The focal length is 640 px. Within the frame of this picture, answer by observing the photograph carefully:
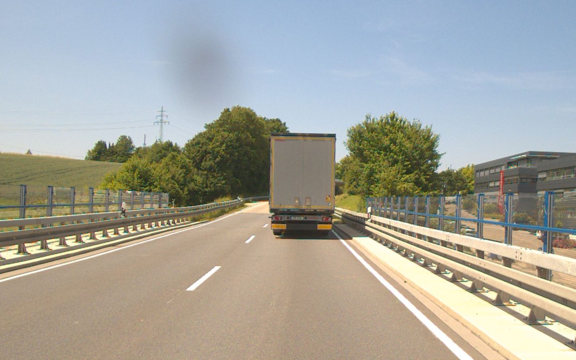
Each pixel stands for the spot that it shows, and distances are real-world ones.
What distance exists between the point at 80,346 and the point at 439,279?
22.6 ft

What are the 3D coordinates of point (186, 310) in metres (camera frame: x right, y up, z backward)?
(-1.38, -1.69, -8.66)

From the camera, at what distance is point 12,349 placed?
648 centimetres

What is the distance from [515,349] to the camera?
6147 millimetres

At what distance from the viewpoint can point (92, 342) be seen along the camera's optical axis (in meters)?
6.71

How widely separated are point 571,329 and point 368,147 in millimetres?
49243

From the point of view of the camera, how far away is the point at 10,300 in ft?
31.4

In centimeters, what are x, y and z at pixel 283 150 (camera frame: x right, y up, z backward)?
(-16, 108, -2428)

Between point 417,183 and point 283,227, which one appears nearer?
point 283,227

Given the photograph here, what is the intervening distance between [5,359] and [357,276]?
794 cm

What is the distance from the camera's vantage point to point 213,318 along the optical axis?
26.9 ft

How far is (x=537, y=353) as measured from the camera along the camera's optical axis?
19.4 ft

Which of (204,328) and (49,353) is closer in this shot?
(49,353)

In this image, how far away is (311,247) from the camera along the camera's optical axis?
20.1m

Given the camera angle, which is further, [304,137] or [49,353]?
[304,137]

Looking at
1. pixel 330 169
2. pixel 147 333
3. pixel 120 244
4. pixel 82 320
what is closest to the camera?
pixel 147 333

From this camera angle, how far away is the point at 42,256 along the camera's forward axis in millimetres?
15404

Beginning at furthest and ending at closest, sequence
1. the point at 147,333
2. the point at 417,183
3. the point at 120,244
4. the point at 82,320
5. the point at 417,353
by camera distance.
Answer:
the point at 417,183 → the point at 120,244 → the point at 82,320 → the point at 147,333 → the point at 417,353

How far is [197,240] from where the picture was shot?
2309 cm

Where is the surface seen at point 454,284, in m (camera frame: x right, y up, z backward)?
(2.87, -1.71, -10.81)

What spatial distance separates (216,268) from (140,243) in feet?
26.8

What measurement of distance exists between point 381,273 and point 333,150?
37.9 feet

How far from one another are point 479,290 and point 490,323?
2800mm
